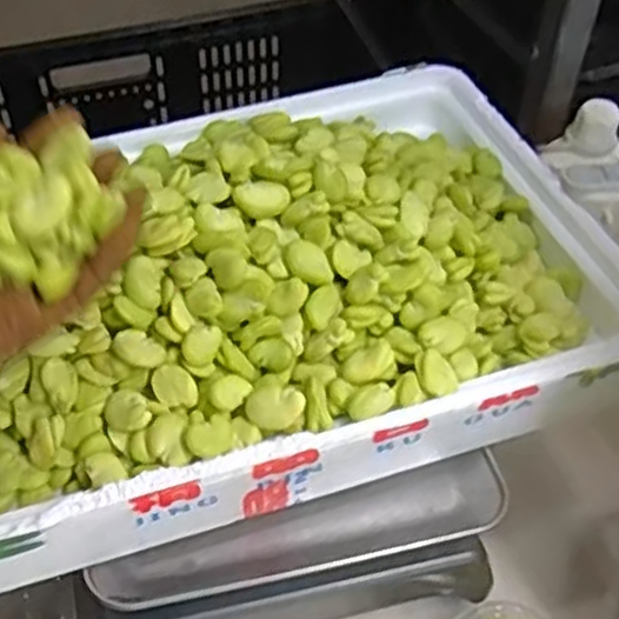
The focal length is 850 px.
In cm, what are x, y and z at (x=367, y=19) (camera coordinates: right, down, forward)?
(7.1, -36.0, 110.4)

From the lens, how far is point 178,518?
429 mm

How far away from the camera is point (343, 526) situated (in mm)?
477

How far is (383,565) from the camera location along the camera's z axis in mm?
473

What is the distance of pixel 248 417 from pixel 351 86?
1.034 ft

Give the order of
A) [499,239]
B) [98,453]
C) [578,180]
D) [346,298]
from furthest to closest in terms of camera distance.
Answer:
[578,180], [499,239], [346,298], [98,453]

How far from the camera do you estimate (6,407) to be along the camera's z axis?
17.44 inches

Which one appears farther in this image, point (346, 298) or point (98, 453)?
point (346, 298)

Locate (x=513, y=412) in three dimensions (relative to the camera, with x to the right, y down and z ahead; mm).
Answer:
(112, 57, 477)

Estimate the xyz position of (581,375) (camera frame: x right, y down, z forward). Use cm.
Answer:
(14.8, 3.7, 47.8)

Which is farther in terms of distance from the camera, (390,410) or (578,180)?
(578,180)

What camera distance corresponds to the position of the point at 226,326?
45.5 cm

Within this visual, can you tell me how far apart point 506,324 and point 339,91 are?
23.6 centimetres

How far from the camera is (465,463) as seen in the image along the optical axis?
499 mm

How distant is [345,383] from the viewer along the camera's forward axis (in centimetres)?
45.9

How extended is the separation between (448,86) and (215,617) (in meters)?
0.43

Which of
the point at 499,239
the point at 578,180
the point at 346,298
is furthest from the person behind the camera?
the point at 578,180

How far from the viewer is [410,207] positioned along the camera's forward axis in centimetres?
52.5

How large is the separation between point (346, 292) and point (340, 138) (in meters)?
0.12

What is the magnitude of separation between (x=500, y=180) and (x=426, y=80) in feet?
0.42

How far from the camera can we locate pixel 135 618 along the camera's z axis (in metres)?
0.45

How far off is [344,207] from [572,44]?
1.021ft

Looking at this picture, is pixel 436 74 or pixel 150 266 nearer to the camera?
pixel 150 266
